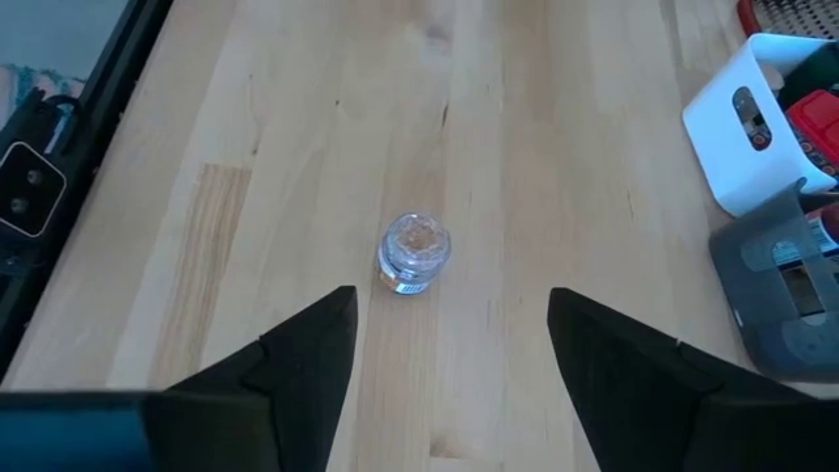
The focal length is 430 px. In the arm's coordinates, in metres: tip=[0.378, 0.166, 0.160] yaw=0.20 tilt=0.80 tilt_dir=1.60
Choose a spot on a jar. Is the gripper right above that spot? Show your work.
Jar: at (416, 253)
Going straight down, the gripper lands at: (386, 376)
Offset right in the image ≈ 0.009 m
Offset up in the image ≈ 0.061 m
Image right, in the arm's axes = (cos(yaw), sin(yaw)) = (cos(0.20), sin(0.20)) = (0.980, 0.199)
Image up, in the arm's axes = (-sin(yaw), cos(yaw)) = (-0.199, 0.980)
Move = offset right × image right + offset up × image up = 0.009 × (0.980, 0.199) + 0.061 × (-0.199, 0.980) = (-0.003, 0.062) m
Target = tip + move = (0.378, 0.166) + (-0.003, 0.062) = (0.375, 0.228) m
Distance to move = √((-0.003)² + 0.062²) = 0.062 m
Lined up (within 0.02 m)? 0.062 ≥ 0.02, so no
